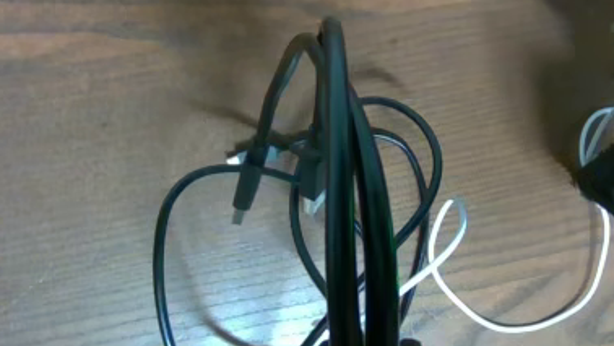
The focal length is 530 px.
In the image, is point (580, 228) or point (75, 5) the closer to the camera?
point (75, 5)

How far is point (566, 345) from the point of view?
0.324m

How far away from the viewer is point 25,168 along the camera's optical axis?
28.3 cm

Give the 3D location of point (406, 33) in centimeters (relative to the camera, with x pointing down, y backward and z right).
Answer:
(-8.3, -31.0, 6.0)

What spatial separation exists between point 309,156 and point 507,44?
14.5 centimetres

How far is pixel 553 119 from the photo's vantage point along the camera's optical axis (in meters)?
0.323

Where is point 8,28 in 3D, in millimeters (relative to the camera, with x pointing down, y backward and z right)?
(-72, -283, -147)

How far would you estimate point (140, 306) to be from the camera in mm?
290

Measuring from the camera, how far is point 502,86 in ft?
1.045

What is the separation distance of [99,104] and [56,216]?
61 millimetres

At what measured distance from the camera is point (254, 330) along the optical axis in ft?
0.977

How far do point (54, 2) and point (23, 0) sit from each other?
1.4 centimetres

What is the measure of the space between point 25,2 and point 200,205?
0.133 meters

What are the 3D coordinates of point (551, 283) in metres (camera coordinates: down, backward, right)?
(0.071, -0.323, 0.158)

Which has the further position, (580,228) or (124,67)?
(580,228)

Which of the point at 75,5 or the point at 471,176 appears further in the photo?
the point at 471,176

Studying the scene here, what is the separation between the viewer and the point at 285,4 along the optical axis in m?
0.301

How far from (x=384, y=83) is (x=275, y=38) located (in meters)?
0.067

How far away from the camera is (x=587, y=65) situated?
326mm

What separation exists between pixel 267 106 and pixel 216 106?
0.089ft

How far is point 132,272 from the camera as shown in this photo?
29.0 cm
